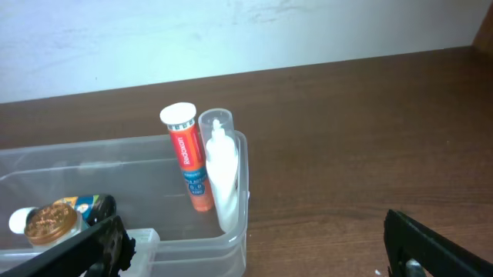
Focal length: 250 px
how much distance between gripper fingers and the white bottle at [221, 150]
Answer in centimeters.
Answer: 13.3
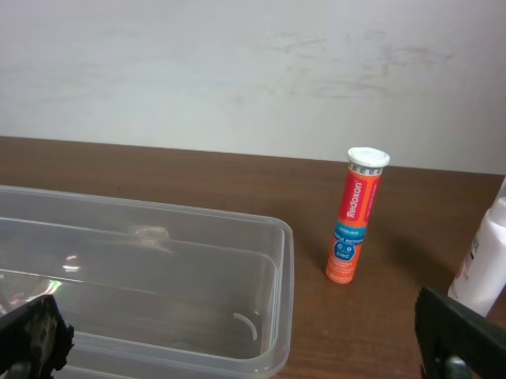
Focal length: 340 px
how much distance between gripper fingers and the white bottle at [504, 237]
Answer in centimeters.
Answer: 27.2
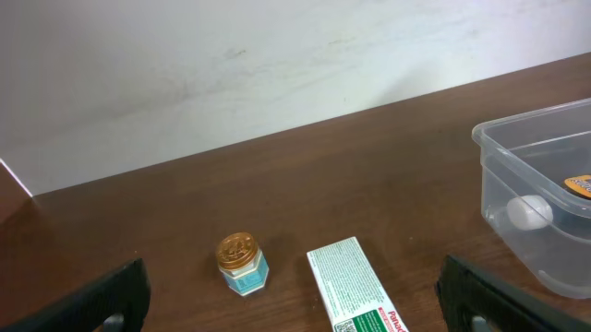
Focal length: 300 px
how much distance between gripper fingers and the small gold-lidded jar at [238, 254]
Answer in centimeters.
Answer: 19.7
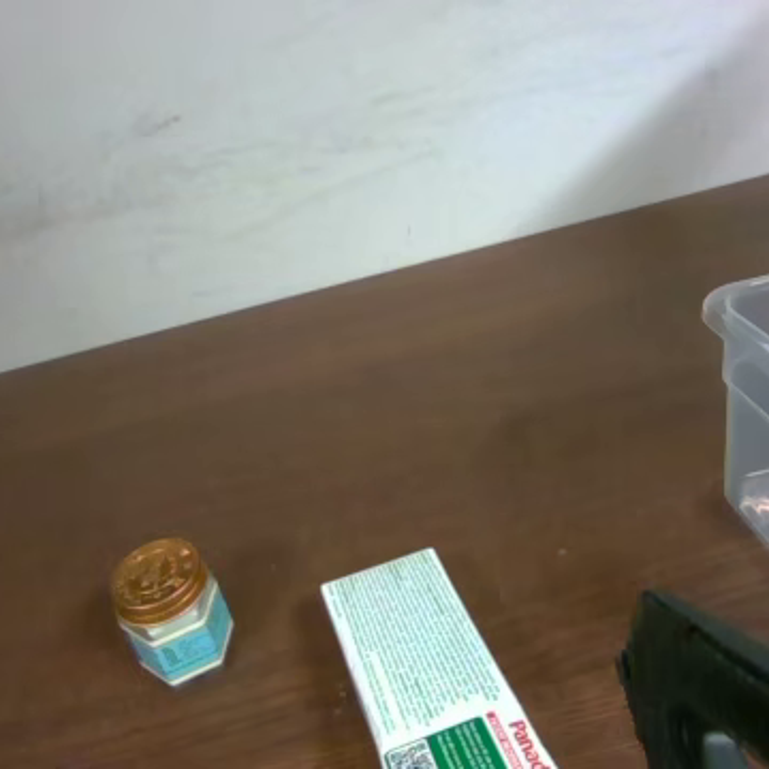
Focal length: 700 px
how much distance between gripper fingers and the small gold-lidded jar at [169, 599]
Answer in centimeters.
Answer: 19.5
